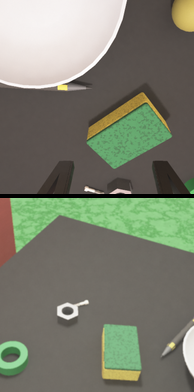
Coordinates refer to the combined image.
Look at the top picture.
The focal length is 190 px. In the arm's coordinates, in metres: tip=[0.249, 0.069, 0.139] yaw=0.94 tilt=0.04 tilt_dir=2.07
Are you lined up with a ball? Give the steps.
Ball: pixel (193, 13)
Going straight down, the gripper lands at: (109, 59)
Gap right in the picture ≈ 0.073 m
Gap up in the picture ≈ 0.049 m
Picture right, in the arm's axes = (cos(yaw), sin(yaw)) = (cos(0.94), sin(0.94)) = (0.590, 0.808)
Picture up, in the arm's axes = (-sin(yaw), cos(yaw)) = (-0.808, 0.590)
Move = gap right · picture right + gap up · picture up = 0.073 · (0.590, 0.808) + 0.049 · (-0.808, 0.590) = (0.003, 0.088) m
New position = tip + move = (0.249, 0.069) + (0.003, 0.088) = (0.252, 0.157) m
Distance to move = √(0.003² + 0.088²) = 0.088 m
Lined up (within 0.02 m)? 0.088 ≥ 0.02, so no
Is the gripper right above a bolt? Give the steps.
Bolt: pixel (93, 190)
Going straight down, the gripper lands at: (109, 59)
Gap right in the picture ≈ -0.030 m
Gap up in the picture ≈ -0.223 m
Picture right, in the arm's axes = (cos(yaw), sin(yaw)) = (cos(0.94), sin(0.94)) = (0.590, 0.808)
Picture up, in the arm's axes = (-sin(yaw), cos(yaw)) = (-0.808, 0.590)
Move = gap right · picture right + gap up · picture up = -0.030 · (0.590, 0.808) + (-0.223) · (-0.808, 0.590) = (0.162, -0.156) m
New position = tip + move = (0.249, 0.069) + (0.162, -0.156) = (0.411, -0.087) m
Distance to move = √(0.162² + (-0.156)²) = 0.225 m
Lined up (within 0.02 m)? 0.225 ≥ 0.02, so no
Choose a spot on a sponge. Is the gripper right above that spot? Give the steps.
Sponge: pixel (128, 132)
Going straight down, the gripper lands at: (109, 59)
Gap right in the picture ≈ 0.022 m
Gap up in the picture ≈ -0.081 m
Picture right, in the arm's axes = (cos(yaw), sin(yaw)) = (cos(0.94), sin(0.94)) = (0.590, 0.808)
Picture up, in the arm's axes = (-sin(yaw), cos(yaw)) = (-0.808, 0.590)
Move = gap right · picture right + gap up · picture up = 0.022 · (0.590, 0.808) + (-0.081) · (-0.808, 0.590) = (0.078, -0.030) m
New position = tip + move = (0.249, 0.069) + (0.078, -0.030) = (0.327, 0.039) m
Distance to move = √(0.078² + (-0.030)²) = 0.084 m
Lined up (within 0.02 m)? 0.084 ≥ 0.02, so no
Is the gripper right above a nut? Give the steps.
Nut: pixel (120, 187)
Going straight down, the gripper lands at: (109, 59)
Gap right in the picture ≈ 0.014 m
Gap up in the picture ≈ -0.202 m
Picture right, in the arm's axes = (cos(yaw), sin(yaw)) = (cos(0.94), sin(0.94)) = (0.590, 0.808)
Picture up, in the arm's axes = (-sin(yaw), cos(yaw)) = (-0.808, 0.590)
Move = gap right · picture right + gap up · picture up = 0.014 · (0.590, 0.808) + (-0.202) · (-0.808, 0.590) = (0.171, -0.108) m
New position = tip + move = (0.249, 0.069) + (0.171, -0.108) = (0.420, -0.039) m
Distance to move = √(0.171² + (-0.108)²) = 0.202 m
Lined up (within 0.02 m)? 0.202 ≥ 0.02, so no
